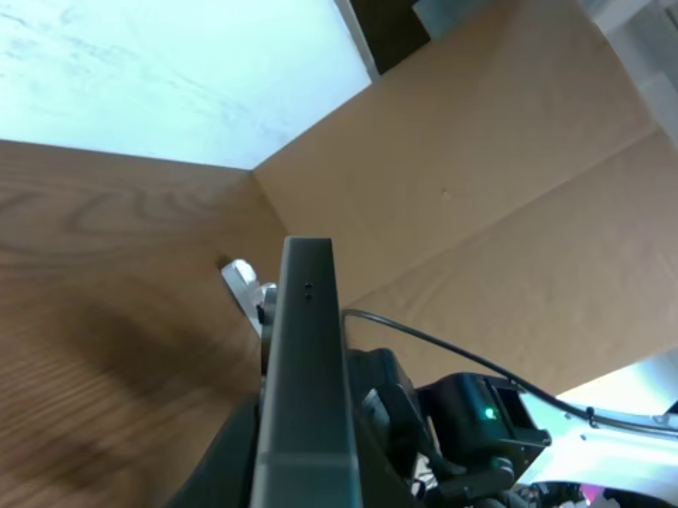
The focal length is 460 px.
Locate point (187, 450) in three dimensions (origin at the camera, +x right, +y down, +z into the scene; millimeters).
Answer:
(-154, 199, 449)

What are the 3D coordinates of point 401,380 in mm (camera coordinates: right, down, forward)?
(44, 91, 335)

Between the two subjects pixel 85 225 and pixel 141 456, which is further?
pixel 85 225

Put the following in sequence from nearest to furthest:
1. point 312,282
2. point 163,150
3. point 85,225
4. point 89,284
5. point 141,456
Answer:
point 312,282 → point 141,456 → point 89,284 → point 85,225 → point 163,150

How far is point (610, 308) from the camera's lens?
39.86 inches

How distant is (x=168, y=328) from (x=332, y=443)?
504 mm

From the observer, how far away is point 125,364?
0.435m

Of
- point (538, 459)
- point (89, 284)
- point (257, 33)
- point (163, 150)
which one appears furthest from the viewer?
point (163, 150)

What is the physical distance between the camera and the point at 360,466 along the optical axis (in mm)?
65

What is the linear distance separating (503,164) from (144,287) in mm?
793

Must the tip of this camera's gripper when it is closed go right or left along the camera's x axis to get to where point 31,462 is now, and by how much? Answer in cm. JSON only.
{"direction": "left", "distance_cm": 20.9}

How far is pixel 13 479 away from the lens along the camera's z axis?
0.290 meters

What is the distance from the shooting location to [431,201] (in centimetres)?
106.3

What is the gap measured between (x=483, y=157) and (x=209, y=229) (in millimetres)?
613

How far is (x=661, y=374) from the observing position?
3.398 m

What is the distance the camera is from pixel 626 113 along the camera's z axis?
3.131 feet

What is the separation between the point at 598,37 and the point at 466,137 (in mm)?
300

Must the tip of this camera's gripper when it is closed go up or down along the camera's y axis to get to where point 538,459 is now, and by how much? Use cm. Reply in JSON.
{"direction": "down", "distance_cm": 11.8}

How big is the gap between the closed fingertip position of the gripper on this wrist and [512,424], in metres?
0.311

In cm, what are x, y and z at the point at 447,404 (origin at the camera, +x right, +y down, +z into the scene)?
(8.6, 12.1, 37.6)

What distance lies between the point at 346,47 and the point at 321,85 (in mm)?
115

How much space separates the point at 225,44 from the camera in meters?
0.543

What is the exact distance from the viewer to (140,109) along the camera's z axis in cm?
55.8

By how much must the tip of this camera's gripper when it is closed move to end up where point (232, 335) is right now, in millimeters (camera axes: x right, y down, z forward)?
(-145, 83, 555)

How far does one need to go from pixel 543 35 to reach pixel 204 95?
721 mm

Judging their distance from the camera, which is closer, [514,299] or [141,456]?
[141,456]

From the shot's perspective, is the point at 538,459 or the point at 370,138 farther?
the point at 370,138
